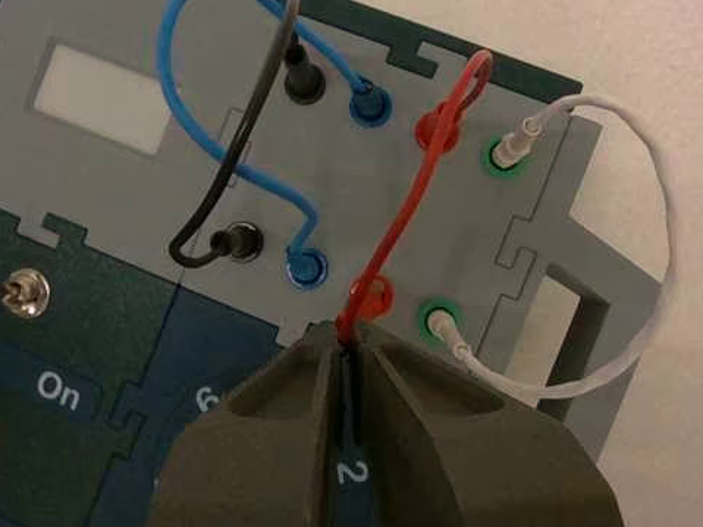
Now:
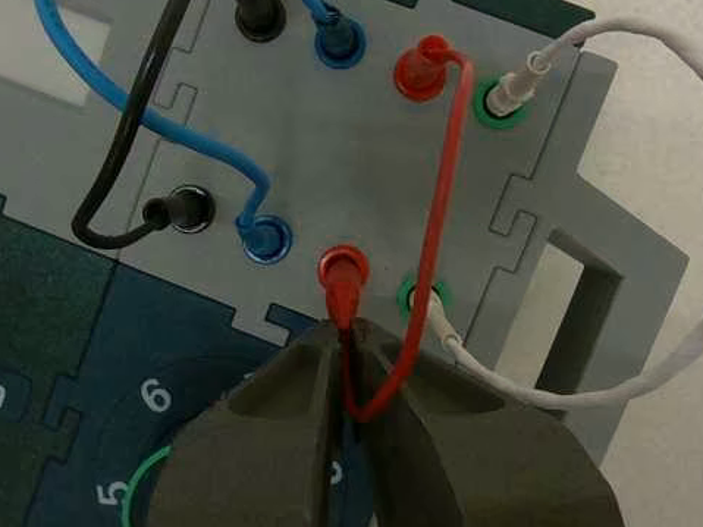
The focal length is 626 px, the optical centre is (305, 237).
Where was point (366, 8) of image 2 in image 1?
[392, 78]
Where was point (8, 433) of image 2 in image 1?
[79, 432]
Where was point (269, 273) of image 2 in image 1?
[308, 297]
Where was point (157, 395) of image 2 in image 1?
[210, 401]
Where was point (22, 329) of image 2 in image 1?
[96, 342]
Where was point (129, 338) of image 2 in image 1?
[187, 351]
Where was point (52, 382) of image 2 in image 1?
[119, 388]
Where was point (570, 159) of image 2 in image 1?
[563, 204]
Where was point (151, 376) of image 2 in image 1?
[205, 384]
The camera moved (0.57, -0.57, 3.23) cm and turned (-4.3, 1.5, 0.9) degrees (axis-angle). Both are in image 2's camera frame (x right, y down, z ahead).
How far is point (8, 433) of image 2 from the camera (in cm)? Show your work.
In image 1: (79, 432)
Lens distortion: small
Without the rotation = (79, 432) rotated by (4.3, -1.5, -0.9) degrees = (68, 387)
Shift in x = 68 - 8 = 60 px
Pixels from centre = 68 - 305 = -237 px
Depth = (focal length * move right - pixels from centre * move ahead) / shift = (626 * 0.57 - (-237) * 3.23) / 60 = (356.82 - (-765.51)) / 60 = 1122.33 / 60 = 18.7 cm
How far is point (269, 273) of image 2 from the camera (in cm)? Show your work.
In image 1: (308, 297)
Lens distortion: small
Without the rotation = (308, 297) rotated by (4.3, -1.5, -0.9) degrees = (292, 250)
Shift in x = 292 - 269 = 23 px
Pixels from centre = 292 - 305 = -13 px
Depth = (focal length * move right - pixels from centre * move ahead) / shift = (626 * 0.57 - (-13) * 3.23) / 23 = (356.82 - (-41.99)) / 23 = 398.81 / 23 = 17.3 cm
